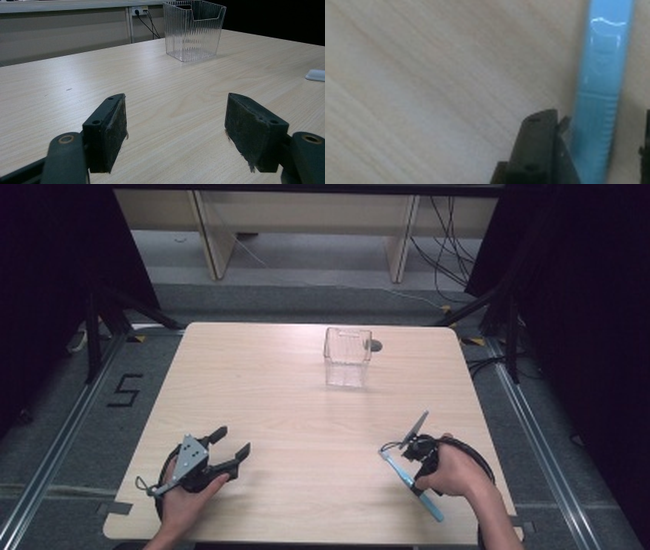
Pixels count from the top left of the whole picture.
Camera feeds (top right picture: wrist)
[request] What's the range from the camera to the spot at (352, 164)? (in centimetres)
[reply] approx. 15.2 cm
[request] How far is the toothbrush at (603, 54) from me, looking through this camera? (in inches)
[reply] approx. 4.4 in
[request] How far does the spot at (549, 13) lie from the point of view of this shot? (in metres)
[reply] approx. 0.117 m
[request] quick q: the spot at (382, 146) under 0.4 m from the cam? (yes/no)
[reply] yes
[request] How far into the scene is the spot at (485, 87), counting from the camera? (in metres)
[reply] approx. 0.129 m
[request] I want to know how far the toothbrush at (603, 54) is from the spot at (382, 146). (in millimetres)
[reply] approx. 86 mm
